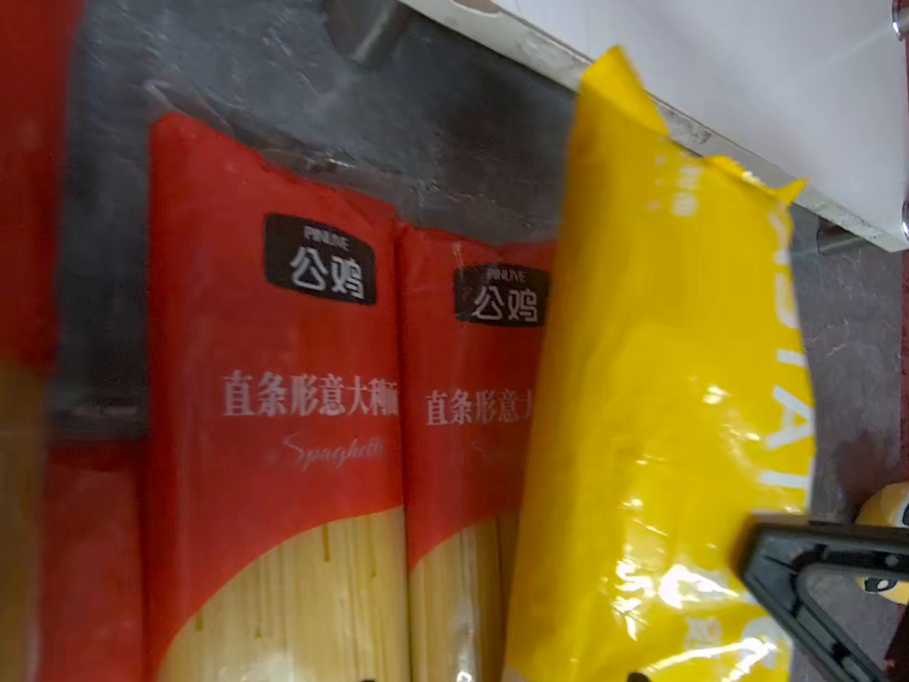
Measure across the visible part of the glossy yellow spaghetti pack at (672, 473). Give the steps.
Physical span ≈ 8.6 cm
Opposite edges: (529, 457), (810, 489)
Span in the image = √((810 - 529)² + (489 - 457)²) = 283 px
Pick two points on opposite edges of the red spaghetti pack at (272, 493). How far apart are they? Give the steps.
Physical span ≈ 7.3 cm
Opposite edges: (148, 497), (401, 489)
Span in the image = √((401 - 148)² + (497 - 489)²) = 253 px
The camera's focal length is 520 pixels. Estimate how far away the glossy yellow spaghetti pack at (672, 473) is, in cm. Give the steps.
Depth = focal length · physical span / span in the image = 520 · 8.6 / 283 = 15.8 cm
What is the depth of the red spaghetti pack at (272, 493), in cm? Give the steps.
Depth = focal length · physical span / span in the image = 520 · 7.3 / 253 = 15.0 cm
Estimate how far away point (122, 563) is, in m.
0.131
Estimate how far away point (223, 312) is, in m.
0.138
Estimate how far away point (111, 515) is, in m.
0.131
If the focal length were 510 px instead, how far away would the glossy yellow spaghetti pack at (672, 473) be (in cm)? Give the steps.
Depth = focal length · physical span / span in the image = 510 · 8.6 / 283 = 15.5 cm
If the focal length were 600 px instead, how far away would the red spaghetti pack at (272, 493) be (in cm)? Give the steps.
Depth = focal length · physical span / span in the image = 600 · 7.3 / 253 = 17.3 cm
